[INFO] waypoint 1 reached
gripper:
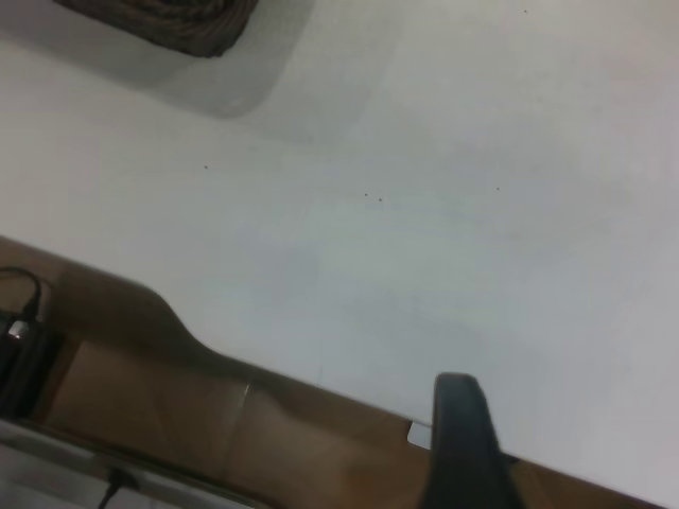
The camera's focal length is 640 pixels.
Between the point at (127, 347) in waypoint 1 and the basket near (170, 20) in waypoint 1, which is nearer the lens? The basket near (170, 20) in waypoint 1
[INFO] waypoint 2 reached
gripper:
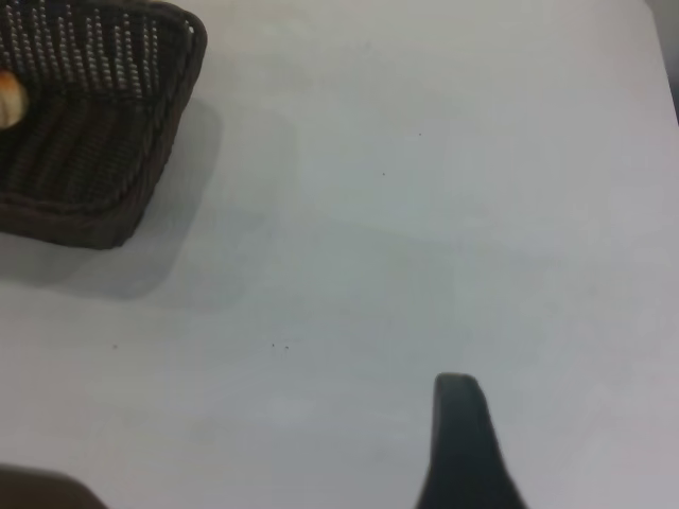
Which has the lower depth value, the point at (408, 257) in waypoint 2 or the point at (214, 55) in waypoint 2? The point at (408, 257) in waypoint 2
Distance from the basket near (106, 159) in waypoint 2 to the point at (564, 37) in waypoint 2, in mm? 456 mm
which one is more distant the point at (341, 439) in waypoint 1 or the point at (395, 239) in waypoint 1 The point at (341, 439) in waypoint 1
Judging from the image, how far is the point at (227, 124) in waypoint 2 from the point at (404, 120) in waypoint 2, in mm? 156 mm
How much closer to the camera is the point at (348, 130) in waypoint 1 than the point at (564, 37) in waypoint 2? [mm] 215 mm
